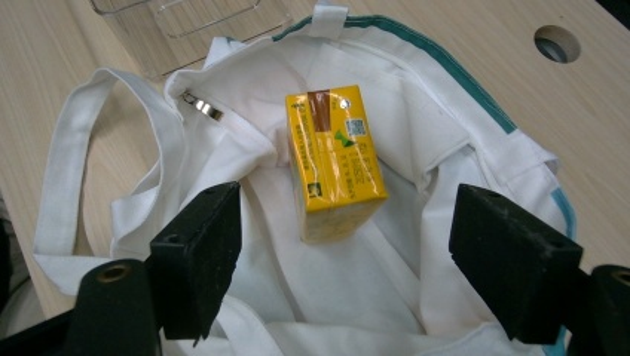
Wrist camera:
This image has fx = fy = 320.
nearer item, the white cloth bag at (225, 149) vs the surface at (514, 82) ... The white cloth bag at (225, 149)
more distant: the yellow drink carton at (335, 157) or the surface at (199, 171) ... The surface at (199, 171)
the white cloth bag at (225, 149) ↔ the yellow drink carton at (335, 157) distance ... 11.6 cm
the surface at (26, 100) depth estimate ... 28.1 cm
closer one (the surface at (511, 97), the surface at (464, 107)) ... The surface at (464, 107)
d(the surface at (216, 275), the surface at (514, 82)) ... 34.5 cm
